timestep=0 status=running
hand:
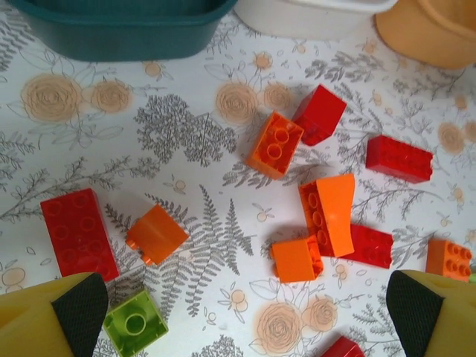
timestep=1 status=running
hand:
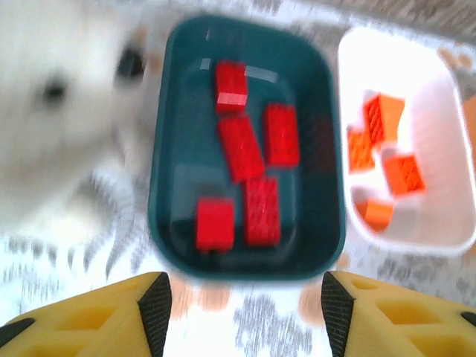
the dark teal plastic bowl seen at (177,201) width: 6.5 inches
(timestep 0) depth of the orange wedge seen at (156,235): 7.7 inches
